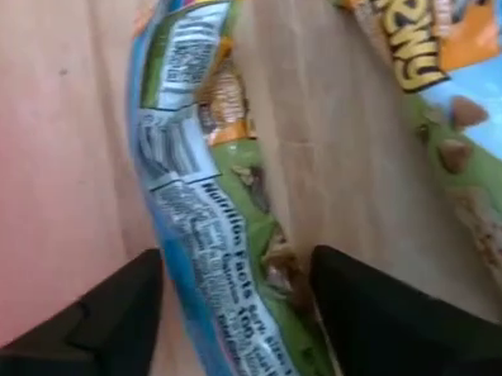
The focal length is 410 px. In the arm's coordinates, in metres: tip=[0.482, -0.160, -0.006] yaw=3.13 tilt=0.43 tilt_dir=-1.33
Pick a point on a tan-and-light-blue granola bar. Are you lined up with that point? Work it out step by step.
Tan-and-light-blue granola bar: at (208, 184)
Spot straight below the gripper: (236, 259)
Error right in the image ≈ -0.004 m
Error up in the image ≈ 0.018 m
Image right, in the arm's axes = (cos(yaw), sin(yaw)) = (cos(3.13), sin(3.13)) = (-1.000, 0.012)
Image up, in the arm's axes = (-sin(yaw), cos(yaw)) = (-0.012, -1.000)
Move = error right * image right + error up * image up = -0.004 * (-1.000, 0.012) + 0.018 * (-0.012, -1.000) = (0.004, -0.018) m
Goal = tip + move = (0.482, -0.160) + (0.004, -0.018) = (0.486, -0.178) m
Distance to move = sqrt(0.004^2 + (-0.018)^2) = 0.018 m
Lined up (within 0.02 m)? 0.018 < 0.02, so yes
